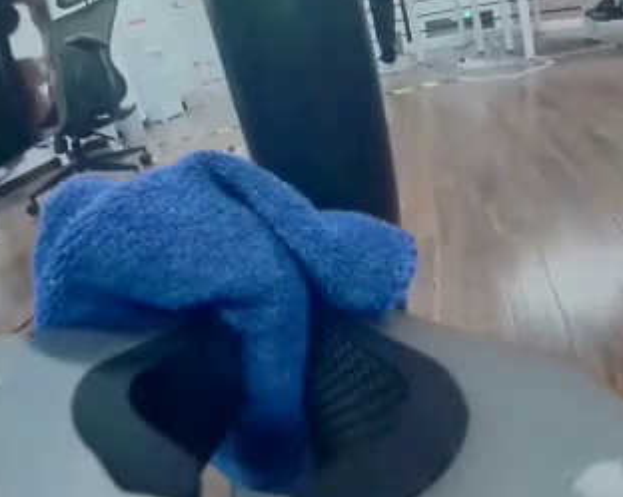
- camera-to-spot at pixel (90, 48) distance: 84.2 cm
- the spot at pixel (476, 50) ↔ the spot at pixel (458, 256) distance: 248.3 cm
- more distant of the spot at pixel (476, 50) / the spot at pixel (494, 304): the spot at pixel (476, 50)
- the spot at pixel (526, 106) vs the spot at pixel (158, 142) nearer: the spot at pixel (526, 106)
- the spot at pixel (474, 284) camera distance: 45.1 cm
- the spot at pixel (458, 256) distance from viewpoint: 50.2 cm
